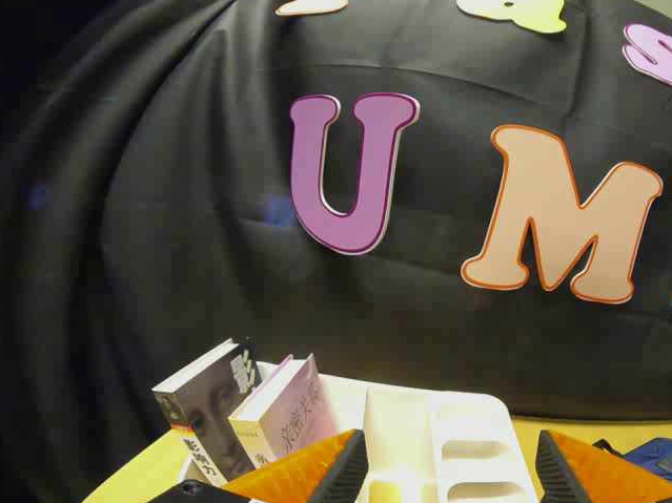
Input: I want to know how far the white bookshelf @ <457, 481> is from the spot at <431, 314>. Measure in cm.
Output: Around 35.5 cm.
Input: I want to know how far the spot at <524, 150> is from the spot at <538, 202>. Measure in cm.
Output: Around 10.0 cm.
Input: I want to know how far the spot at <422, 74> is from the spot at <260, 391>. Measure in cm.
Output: Around 58.3 cm.
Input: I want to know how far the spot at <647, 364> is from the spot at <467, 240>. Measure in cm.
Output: Around 49.1 cm.
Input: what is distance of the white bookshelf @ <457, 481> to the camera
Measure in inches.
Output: Around 8.9 in.
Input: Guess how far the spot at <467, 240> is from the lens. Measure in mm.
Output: Around 507 mm.
